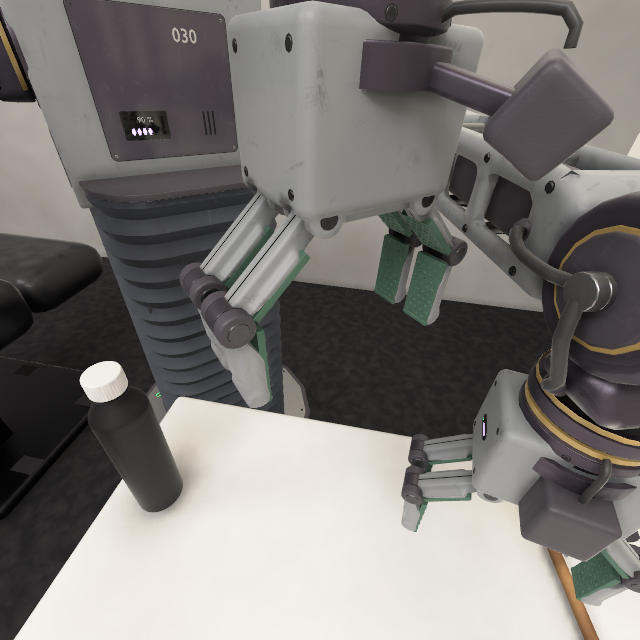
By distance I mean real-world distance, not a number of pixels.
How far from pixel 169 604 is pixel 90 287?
241.3 centimetres

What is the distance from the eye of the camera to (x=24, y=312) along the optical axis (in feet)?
3.361

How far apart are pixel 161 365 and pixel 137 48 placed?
0.528 metres

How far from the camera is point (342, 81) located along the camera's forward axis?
9.9 cm

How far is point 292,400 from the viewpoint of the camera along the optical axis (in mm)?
1173

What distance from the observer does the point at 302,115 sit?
3.94 inches

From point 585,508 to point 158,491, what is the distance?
1.029 ft

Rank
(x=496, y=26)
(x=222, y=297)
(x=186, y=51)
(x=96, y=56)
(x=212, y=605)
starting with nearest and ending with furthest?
(x=222, y=297)
(x=212, y=605)
(x=96, y=56)
(x=186, y=51)
(x=496, y=26)

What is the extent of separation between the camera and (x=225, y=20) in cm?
51.0

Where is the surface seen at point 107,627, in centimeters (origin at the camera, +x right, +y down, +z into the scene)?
(-16.2, 23.4, 25.2)

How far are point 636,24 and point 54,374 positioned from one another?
9.434ft

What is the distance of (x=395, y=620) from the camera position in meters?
0.261

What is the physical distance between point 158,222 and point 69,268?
979mm

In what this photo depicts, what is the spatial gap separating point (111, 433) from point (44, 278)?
1.226 meters

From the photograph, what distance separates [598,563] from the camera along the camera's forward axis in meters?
0.223

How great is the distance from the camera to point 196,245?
0.562 m

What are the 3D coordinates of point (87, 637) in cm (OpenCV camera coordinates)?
(-17.4, 23.7, 24.7)

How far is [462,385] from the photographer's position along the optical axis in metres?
1.607

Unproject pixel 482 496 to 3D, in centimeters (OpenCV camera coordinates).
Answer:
(10.2, 11.1, 20.8)

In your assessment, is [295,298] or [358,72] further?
[295,298]

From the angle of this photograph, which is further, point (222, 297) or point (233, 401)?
point (233, 401)

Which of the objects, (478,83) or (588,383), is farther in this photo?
(588,383)

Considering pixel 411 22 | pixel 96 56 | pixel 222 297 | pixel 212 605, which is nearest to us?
pixel 411 22
